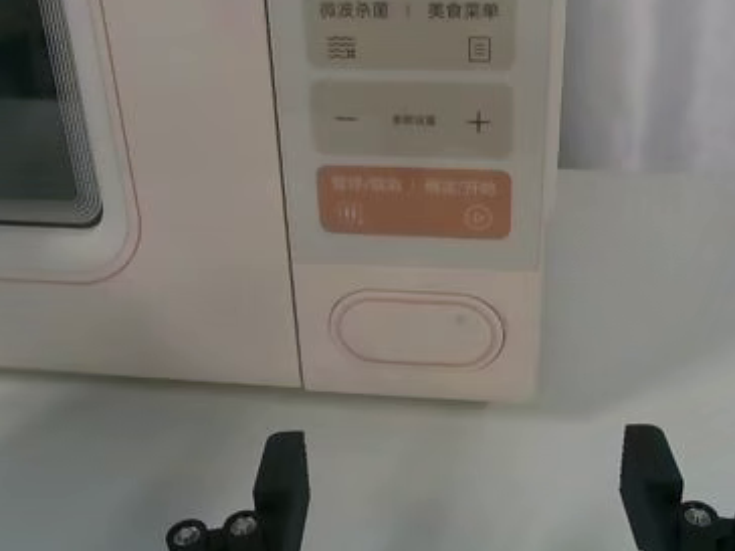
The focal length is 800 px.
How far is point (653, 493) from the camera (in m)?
0.153
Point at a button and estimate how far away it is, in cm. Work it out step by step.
Position in the image: (380, 325)
Edges: (331, 325), (502, 334)
Size in pixels = sqrt((502 - 331)^2 + (334 - 325)^2) = 171 px
Physical size ≈ 5.6 cm
Depth = focal length * physical size / size in pixels = 800 * 5.6 / 171 = 26.2 cm
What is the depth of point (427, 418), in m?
0.283
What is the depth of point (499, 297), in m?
0.252
